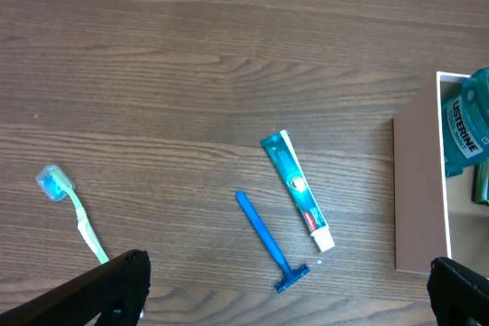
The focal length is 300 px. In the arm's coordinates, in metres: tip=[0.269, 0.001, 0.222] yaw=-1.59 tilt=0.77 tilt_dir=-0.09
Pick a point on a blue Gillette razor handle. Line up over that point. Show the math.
Blue Gillette razor handle: at (292, 274)
Spot straight below the gripper: (269, 261)
Offset right in the picture ≈ 0.023 m
Offset up in the picture ≈ -0.014 m
Picture right, in the arm's axes = (cos(yaw), sin(yaw)) = (cos(-1.59), sin(-1.59)) = (-0.019, -1.000)
Picture up, in the arm's axes = (-sin(yaw), cos(yaw)) = (1.000, -0.019)
Move = offset right × picture right + offset up × picture up = 0.023 × (-0.019, -1.000) + (-0.014) × (1.000, -0.019) = (-0.014, -0.023) m
Target = tip + move = (0.269, 0.001) + (-0.014, -0.023) = (0.255, -0.022) m
Length of the move = √((-0.014)² + (-0.023)²) = 0.027 m
Already lined up (within 0.02 m)? 0.027 ≥ 0.02, so no
